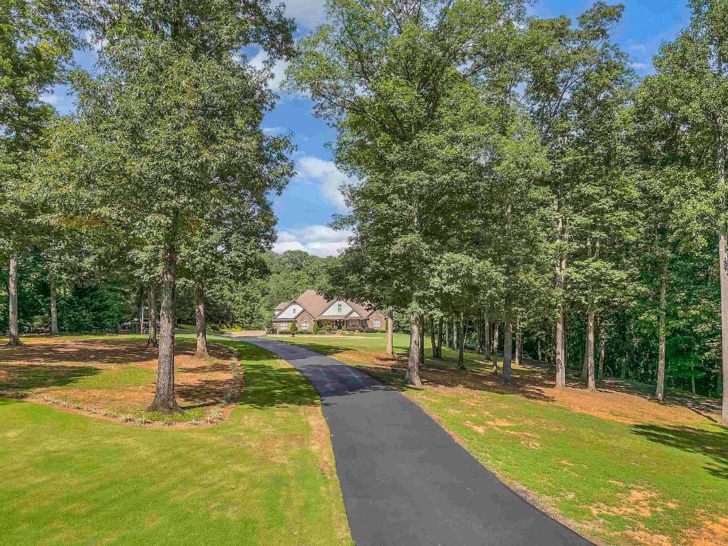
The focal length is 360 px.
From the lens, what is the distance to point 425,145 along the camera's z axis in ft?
56.8

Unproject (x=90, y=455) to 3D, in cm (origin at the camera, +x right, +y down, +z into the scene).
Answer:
(-597, 400, 824)

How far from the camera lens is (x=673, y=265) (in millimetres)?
22512

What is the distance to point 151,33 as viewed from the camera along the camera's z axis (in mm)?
11306

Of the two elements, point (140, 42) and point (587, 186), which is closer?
point (140, 42)

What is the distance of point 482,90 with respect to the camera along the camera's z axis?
755 inches

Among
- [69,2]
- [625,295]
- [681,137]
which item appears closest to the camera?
[69,2]

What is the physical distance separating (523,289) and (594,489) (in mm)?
13272

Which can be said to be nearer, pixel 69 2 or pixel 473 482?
pixel 473 482

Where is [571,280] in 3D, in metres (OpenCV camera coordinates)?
(12.73, 0.47, 21.64)

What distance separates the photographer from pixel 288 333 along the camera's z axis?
6223 centimetres

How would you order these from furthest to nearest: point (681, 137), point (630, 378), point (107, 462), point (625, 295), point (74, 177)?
point (630, 378) > point (625, 295) > point (681, 137) > point (74, 177) > point (107, 462)

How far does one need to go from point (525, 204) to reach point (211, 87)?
17.6 meters

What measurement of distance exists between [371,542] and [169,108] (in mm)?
11739

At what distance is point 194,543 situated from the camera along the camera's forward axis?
5590 millimetres

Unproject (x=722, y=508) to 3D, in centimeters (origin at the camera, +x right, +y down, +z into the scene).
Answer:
(786, 513, 758)

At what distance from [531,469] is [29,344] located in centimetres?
3045

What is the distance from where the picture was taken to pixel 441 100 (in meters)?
17.5

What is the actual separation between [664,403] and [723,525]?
17.8 meters

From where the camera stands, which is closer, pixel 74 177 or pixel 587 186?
pixel 74 177

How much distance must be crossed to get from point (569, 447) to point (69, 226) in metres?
17.1

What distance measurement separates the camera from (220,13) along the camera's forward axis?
1244 cm

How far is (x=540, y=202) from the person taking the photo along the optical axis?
22.8 meters
